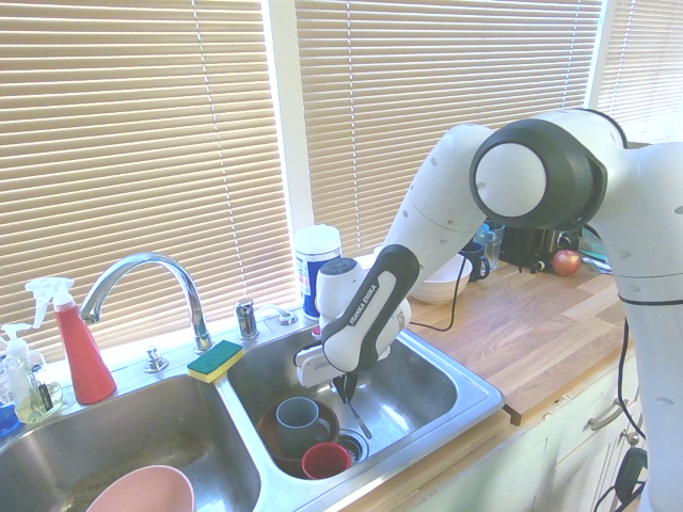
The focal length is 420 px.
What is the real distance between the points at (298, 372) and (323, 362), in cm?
5.4
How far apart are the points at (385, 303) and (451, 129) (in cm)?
24.3
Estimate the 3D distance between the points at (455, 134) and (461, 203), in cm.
8.1
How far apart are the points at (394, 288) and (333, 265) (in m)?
0.208
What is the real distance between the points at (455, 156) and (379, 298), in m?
0.216
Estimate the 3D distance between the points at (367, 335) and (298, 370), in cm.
25.9
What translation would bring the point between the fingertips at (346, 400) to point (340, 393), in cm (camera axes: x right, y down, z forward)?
-1.2, -2.7, -3.4
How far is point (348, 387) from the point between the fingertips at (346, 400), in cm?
4.9
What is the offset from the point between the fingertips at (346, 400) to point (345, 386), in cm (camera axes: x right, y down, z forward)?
-0.3, -4.2, -3.7
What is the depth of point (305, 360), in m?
0.804
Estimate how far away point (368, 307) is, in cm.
60.3
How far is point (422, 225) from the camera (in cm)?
54.8
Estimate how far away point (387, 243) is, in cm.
57.7
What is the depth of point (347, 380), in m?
0.886
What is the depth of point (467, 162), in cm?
48.7
